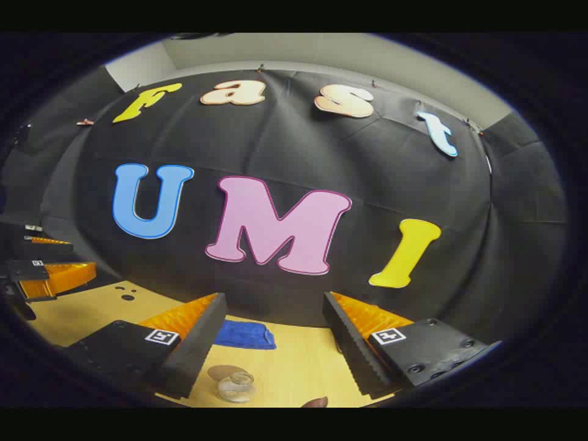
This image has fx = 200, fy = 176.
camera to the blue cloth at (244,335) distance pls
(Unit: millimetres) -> ~607mm.
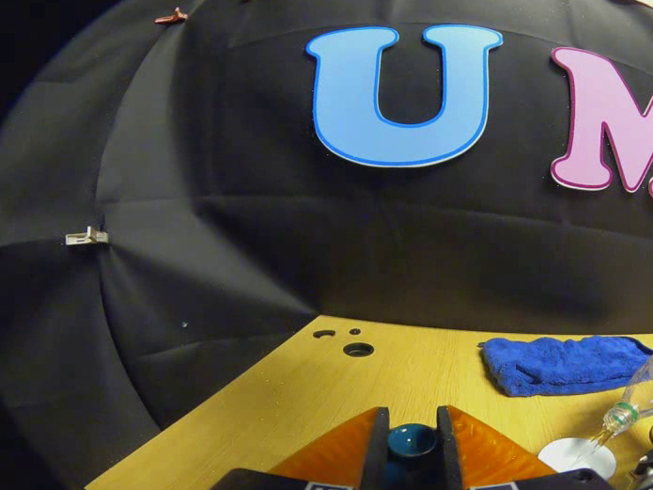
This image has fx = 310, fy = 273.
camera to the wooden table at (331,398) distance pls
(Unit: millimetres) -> ~342mm.
